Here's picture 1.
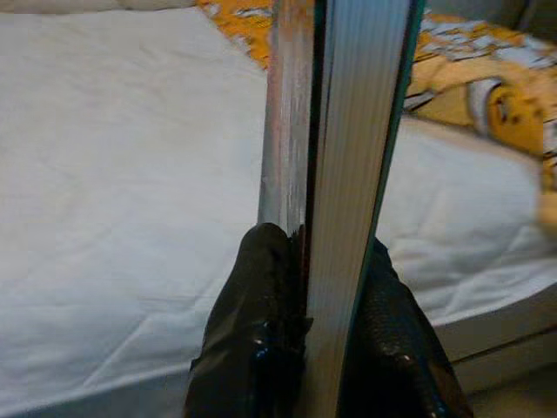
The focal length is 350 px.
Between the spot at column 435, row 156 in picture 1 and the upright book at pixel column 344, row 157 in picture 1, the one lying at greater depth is the spot at column 435, row 156 in picture 1.
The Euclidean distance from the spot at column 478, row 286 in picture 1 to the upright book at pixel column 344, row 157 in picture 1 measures 50.1 centimetres.
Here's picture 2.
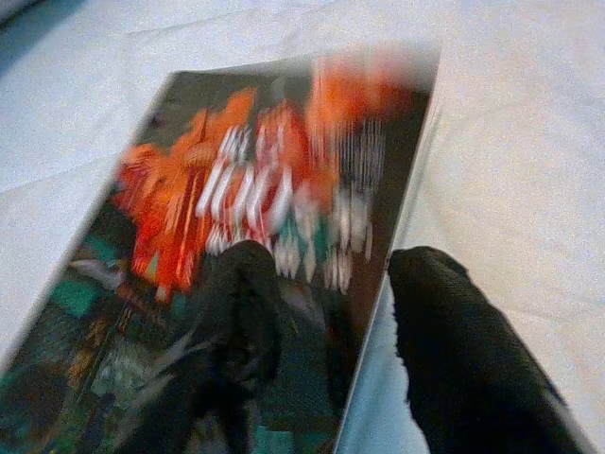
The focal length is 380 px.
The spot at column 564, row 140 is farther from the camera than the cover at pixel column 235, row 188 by 3.3 centimetres.
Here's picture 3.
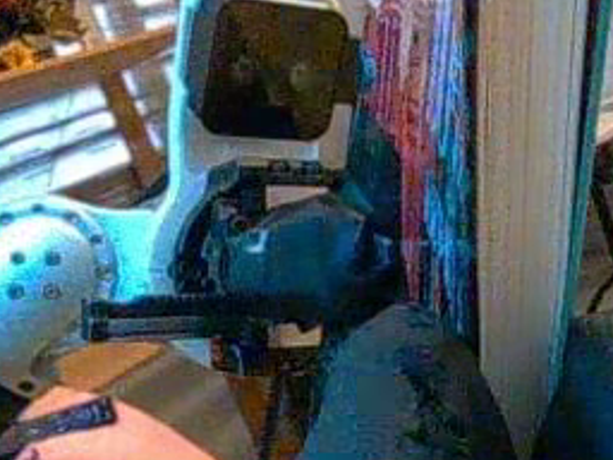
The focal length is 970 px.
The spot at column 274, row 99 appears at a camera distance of 28.9 centimetres.
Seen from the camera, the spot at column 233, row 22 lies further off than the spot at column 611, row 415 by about 20.5 centimetres.
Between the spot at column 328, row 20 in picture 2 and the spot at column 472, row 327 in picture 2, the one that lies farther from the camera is the spot at column 328, row 20 in picture 2.
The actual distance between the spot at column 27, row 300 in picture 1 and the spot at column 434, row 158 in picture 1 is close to 54.2 centimetres.
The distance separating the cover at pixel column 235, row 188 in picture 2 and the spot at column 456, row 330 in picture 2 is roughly 13.1 centimetres.
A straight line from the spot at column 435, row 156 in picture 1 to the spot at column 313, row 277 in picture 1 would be 53.6 centimetres long.
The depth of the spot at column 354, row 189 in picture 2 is 17.4 centimetres.
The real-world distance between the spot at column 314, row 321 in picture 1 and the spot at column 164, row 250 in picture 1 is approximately 34.3 centimetres.
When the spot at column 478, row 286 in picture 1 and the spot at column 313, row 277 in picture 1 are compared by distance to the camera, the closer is the spot at column 313, row 277 in picture 1.
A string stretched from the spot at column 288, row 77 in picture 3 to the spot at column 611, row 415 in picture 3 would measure 22.5 centimetres.
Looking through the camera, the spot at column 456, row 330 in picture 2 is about 6.7 centimetres away.
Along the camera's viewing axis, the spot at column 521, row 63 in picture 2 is 23.3 centimetres out.
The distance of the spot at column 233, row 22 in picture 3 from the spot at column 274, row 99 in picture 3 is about 2.6 centimetres.
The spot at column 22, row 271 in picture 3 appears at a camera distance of 34.0 centimetres.
